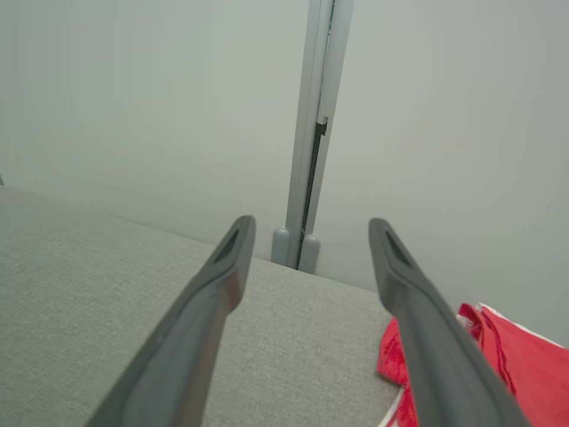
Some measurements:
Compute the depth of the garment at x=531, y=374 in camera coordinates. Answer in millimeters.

approx. 187 mm

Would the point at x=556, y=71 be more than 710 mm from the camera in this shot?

nope

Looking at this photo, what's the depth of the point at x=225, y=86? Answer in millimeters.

approx. 569 mm

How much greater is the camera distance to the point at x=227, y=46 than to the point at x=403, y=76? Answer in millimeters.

approx. 84 mm

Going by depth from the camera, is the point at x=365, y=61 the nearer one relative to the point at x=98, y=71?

yep

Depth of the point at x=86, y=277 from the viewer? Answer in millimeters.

approx. 327 mm

